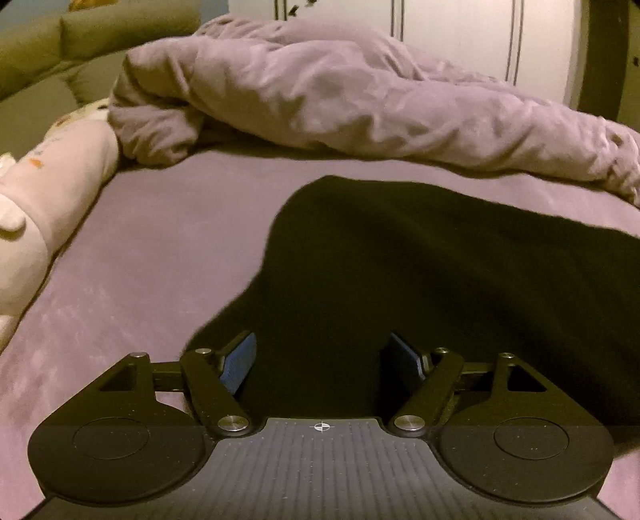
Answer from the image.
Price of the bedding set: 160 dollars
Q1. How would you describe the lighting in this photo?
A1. The lighting is fairly dim and warm, as in an indoor room.

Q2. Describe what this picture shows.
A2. A gripper is held over a bed with mauve bedding, a dark cloth lying on it, a bunched-up blanket behind and a long cream plush toy on the left.

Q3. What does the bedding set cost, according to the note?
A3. 160 dollars

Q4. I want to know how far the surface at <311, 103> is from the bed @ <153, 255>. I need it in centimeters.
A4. 32.7 cm

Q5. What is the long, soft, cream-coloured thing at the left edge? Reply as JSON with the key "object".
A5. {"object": "plush toy"}

